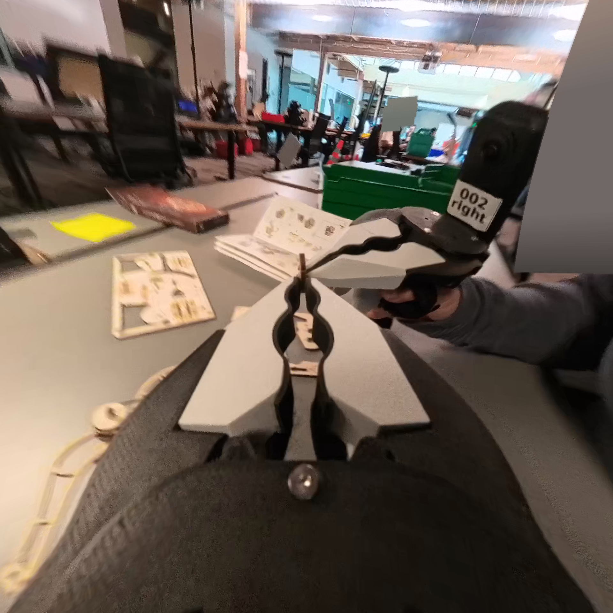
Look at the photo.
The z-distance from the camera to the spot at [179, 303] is 11 in.
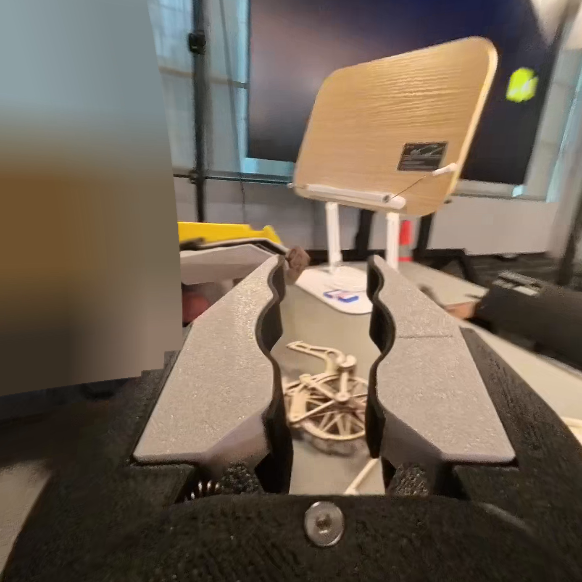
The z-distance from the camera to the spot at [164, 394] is 3 in.
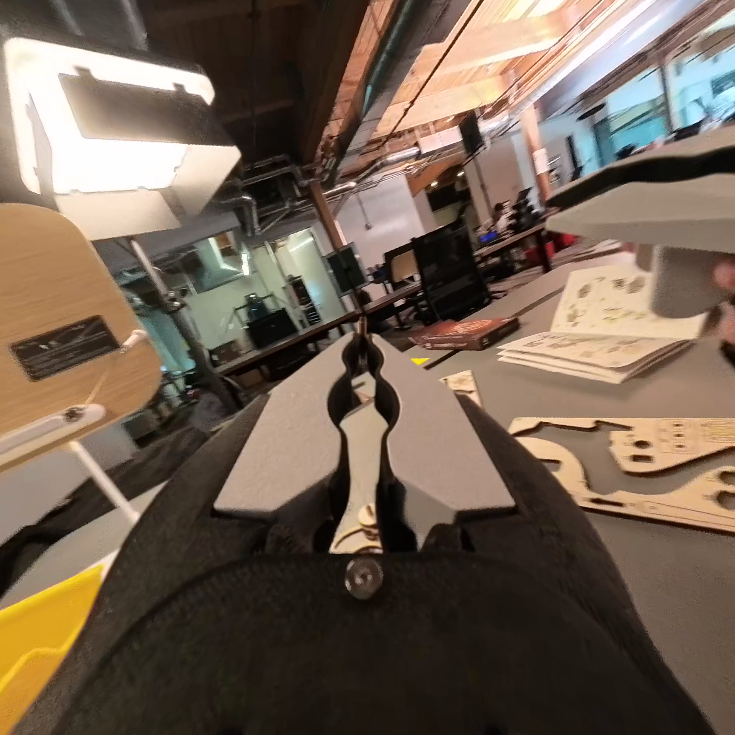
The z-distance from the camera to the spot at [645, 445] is 8 in.
